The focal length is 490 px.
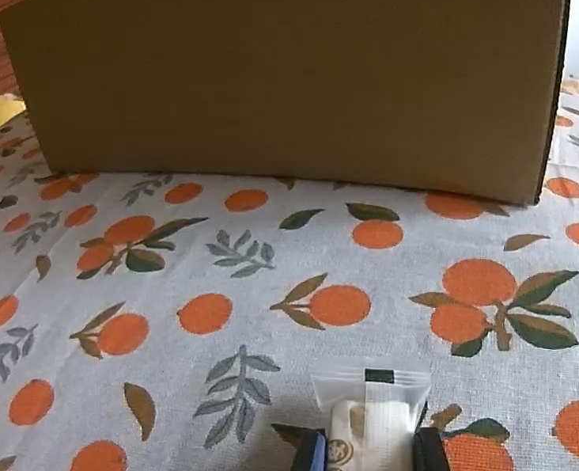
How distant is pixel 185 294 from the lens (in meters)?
0.185

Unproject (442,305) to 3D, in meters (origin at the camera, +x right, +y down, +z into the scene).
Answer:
(0.053, 0.023, 0.161)

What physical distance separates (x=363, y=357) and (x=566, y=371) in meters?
0.065

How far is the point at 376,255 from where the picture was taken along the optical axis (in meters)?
0.188

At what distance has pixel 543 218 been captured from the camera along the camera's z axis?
0.194 m

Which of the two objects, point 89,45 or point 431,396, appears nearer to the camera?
point 431,396

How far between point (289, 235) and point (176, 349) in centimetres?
7.1

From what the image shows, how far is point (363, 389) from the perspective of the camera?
0.402 feet

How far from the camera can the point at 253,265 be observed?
0.193 m

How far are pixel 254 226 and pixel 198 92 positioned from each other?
7.4 centimetres

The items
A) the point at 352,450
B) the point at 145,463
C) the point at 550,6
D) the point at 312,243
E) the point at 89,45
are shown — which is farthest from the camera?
the point at 89,45

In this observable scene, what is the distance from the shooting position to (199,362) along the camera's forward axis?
6.13 inches

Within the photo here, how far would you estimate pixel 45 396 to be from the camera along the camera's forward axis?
152 millimetres

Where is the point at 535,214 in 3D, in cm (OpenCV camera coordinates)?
(10.8, -1.2, 19.7)

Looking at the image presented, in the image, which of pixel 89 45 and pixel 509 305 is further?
pixel 89 45

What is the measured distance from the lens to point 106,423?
5.51 inches

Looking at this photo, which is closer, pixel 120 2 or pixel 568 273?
pixel 568 273

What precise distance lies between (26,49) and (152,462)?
25.0 centimetres

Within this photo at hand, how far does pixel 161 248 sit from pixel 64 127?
0.433ft

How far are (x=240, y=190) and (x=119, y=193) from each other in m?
0.075

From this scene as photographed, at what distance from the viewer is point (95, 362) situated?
0.163 m

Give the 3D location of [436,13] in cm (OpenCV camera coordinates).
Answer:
(5.2, -8.8, 16.8)

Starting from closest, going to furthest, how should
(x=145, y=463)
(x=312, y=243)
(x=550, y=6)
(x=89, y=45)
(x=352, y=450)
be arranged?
(x=352, y=450), (x=145, y=463), (x=550, y=6), (x=312, y=243), (x=89, y=45)
